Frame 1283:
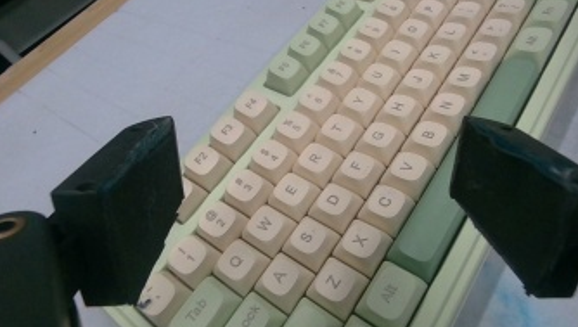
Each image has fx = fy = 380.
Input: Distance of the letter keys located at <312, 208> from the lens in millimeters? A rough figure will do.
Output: approx. 159 millimetres
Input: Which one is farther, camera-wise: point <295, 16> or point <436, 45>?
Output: point <295, 16>
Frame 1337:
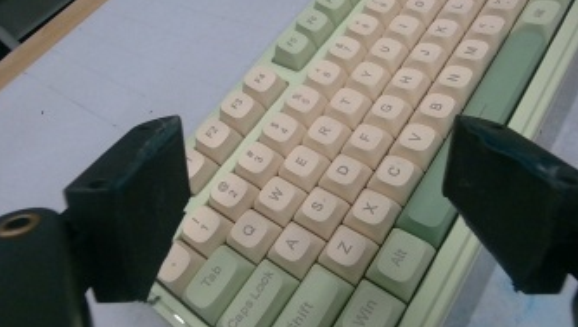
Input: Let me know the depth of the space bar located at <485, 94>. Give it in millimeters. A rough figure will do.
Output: approx. 163 millimetres
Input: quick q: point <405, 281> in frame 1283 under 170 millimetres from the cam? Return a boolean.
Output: true
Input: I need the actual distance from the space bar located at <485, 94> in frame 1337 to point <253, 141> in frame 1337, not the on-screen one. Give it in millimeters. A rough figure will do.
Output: approx. 107 millimetres
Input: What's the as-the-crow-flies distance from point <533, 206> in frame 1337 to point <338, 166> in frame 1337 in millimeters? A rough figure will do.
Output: approx. 90 millimetres
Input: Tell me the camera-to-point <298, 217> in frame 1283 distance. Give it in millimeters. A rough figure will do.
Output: approx. 161 millimetres
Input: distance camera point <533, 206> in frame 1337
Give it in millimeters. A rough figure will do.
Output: approx. 76 millimetres
